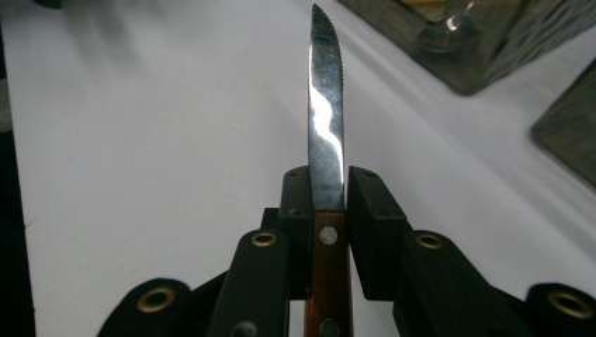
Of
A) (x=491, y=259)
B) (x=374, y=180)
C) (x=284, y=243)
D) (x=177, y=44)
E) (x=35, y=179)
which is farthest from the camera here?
(x=177, y=44)

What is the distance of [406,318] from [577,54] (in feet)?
0.783

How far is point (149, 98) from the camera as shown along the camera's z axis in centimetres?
21.8

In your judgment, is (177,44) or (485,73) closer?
(485,73)

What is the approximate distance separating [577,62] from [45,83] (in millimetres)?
382

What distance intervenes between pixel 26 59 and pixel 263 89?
0.213m

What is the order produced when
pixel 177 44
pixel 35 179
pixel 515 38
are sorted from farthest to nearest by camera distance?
pixel 177 44
pixel 35 179
pixel 515 38

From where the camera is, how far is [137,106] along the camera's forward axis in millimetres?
216

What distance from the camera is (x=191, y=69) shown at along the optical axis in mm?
230

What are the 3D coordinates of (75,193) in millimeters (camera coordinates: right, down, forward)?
(-133, 15, 182)

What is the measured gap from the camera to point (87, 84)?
23.3 cm

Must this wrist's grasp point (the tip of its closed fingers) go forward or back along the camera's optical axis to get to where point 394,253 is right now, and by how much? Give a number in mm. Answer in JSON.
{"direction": "back", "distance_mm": 41}

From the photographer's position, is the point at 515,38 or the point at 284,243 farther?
the point at 515,38

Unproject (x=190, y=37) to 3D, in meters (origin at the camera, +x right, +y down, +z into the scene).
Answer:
(-0.089, -0.109, 0.252)

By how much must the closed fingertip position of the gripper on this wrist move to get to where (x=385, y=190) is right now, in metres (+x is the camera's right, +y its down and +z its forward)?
(0.015, -0.001, -0.029)

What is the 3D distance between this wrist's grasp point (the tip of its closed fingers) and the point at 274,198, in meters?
0.059

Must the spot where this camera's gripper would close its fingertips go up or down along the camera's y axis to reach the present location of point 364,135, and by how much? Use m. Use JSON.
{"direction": "up", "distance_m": 0.026}

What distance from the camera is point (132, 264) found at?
15.5 cm

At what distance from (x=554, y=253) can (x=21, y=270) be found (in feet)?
0.882

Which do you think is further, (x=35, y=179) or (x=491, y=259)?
(x=35, y=179)

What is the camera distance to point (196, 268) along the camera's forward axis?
0.495 ft

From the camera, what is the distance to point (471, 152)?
17.1cm

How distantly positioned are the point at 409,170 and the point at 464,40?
0.079 metres

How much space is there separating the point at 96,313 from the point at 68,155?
109 mm

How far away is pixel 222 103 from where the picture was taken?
0.209m

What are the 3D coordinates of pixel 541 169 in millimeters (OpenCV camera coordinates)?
(131, 0, 162)

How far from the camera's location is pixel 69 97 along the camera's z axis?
0.227m
